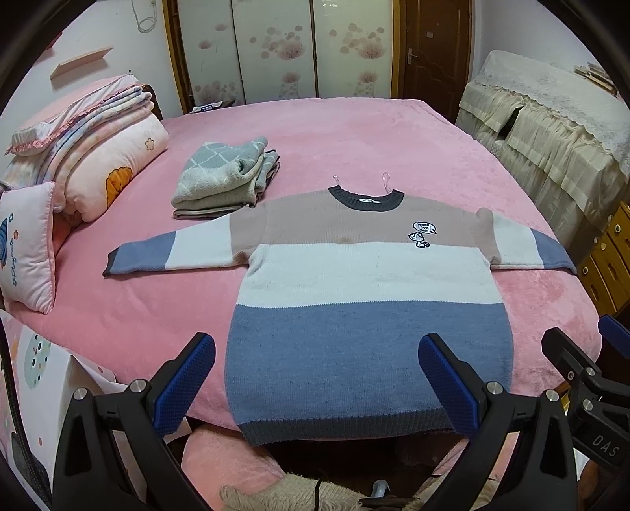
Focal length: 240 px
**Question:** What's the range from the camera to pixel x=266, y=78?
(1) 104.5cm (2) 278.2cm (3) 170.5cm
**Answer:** 3

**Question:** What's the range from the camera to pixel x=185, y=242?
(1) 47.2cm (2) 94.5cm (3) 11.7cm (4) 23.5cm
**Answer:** 1

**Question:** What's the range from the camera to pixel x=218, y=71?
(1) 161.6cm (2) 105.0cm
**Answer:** 1

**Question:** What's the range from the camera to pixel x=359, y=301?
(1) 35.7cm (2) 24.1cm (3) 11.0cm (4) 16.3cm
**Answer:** 1

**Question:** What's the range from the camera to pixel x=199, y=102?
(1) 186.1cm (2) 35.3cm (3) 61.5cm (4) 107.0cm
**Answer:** 1

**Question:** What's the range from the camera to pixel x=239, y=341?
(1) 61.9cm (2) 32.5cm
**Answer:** 2

